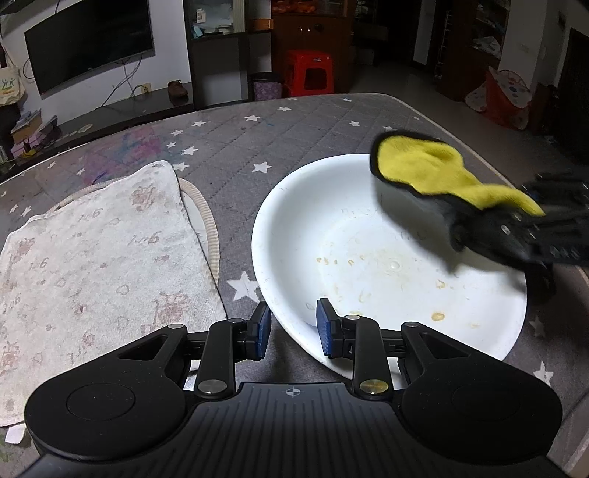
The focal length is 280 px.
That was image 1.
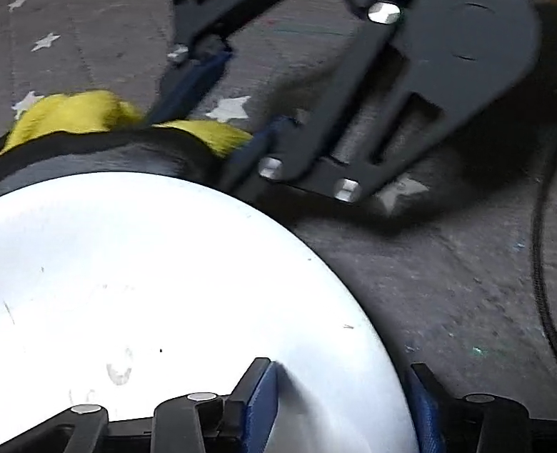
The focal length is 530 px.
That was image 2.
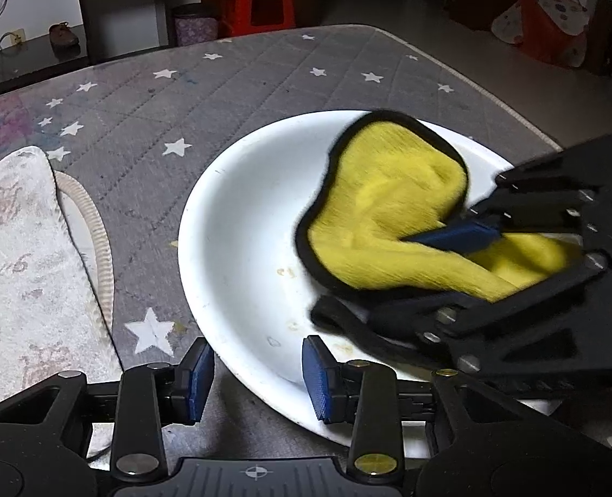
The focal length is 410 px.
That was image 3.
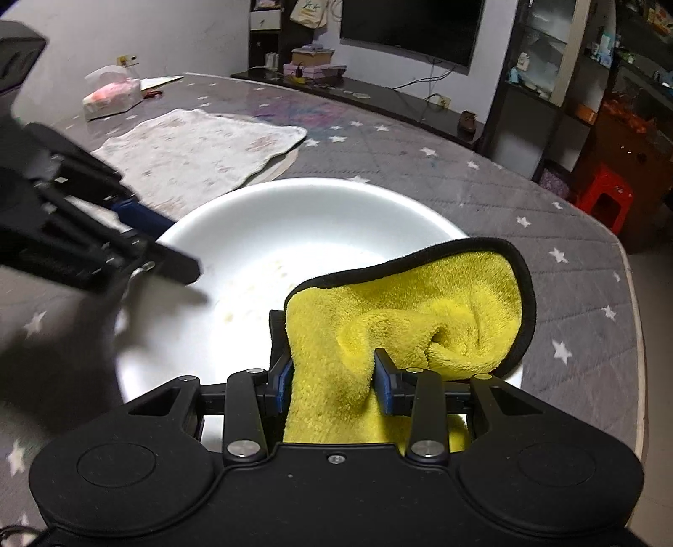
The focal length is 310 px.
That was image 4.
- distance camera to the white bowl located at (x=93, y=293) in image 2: 18.8 centimeters.
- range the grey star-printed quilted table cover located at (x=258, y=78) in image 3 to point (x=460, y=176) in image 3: 25.4 centimeters.
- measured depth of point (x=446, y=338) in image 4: 13.7 centimeters.
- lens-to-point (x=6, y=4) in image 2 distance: 42.6 centimeters.
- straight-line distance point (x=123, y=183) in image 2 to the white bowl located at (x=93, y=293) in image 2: 4.3 centimeters.
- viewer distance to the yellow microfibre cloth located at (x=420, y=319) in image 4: 14.2 centimeters.
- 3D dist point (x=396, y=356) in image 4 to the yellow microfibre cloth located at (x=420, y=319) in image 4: 2.1 centimeters.
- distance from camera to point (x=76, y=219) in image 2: 18.4 centimeters.
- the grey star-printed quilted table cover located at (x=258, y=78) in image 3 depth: 39.5 centimeters.
